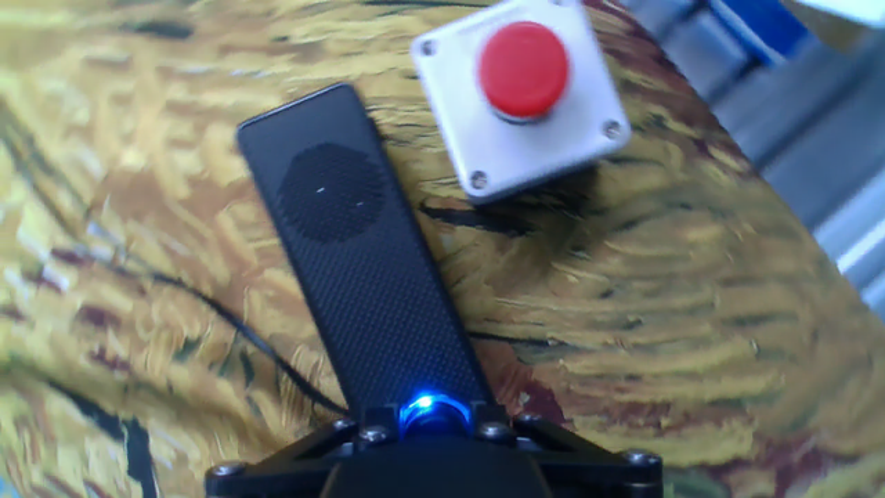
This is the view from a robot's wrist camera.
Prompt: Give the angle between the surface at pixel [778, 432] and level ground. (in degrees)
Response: 0°

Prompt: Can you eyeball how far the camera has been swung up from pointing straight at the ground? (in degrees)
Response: 4°

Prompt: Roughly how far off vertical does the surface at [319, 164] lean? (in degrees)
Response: 84°

